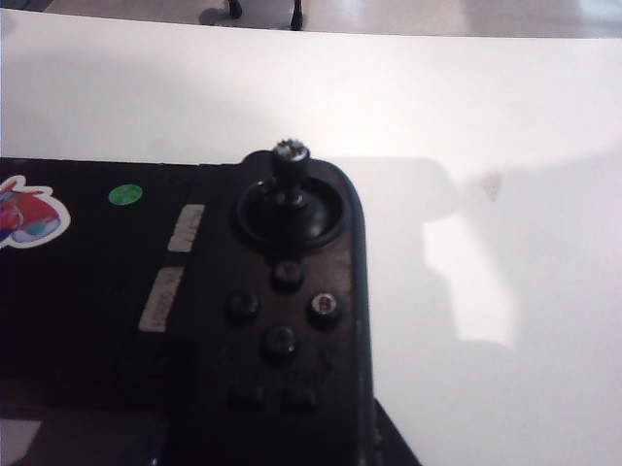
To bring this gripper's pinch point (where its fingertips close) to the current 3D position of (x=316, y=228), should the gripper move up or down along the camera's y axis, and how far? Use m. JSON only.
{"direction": "up", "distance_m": 0.038}

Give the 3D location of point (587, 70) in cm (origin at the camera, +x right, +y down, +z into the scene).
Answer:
(14.2, -8.5, 23.2)

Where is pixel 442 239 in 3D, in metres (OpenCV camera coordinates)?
(0.048, 0.003, 0.167)

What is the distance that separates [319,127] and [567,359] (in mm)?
133

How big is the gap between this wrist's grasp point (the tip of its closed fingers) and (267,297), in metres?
0.023

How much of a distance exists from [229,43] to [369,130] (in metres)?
0.099

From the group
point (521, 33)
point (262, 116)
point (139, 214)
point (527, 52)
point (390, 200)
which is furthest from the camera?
point (521, 33)

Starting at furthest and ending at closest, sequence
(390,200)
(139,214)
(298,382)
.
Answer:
(390,200) → (139,214) → (298,382)

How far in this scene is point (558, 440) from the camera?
0.125 meters

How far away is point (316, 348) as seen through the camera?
0.305 feet

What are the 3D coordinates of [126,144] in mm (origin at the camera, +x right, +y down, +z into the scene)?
(-83, -38, 194)

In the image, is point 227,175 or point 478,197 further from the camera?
point 478,197

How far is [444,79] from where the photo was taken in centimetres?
22.7

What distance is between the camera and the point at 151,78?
8.74 inches

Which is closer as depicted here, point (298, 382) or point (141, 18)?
point (298, 382)

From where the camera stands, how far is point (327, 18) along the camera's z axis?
64.34 inches

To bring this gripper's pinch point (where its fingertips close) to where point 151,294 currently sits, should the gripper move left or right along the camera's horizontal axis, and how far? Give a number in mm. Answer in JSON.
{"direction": "left", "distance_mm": 34}

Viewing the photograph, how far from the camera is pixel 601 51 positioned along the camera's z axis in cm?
24.3

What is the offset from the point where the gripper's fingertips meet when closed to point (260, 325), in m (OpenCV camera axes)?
(-0.003, -0.016, 0.002)

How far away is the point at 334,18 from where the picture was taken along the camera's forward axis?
1.635 m

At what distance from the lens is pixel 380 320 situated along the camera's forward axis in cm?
14.6

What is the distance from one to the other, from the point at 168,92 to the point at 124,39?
5.6 centimetres

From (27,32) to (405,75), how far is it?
208 mm

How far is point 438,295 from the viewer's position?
152 mm

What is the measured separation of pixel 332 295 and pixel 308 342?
1.3cm
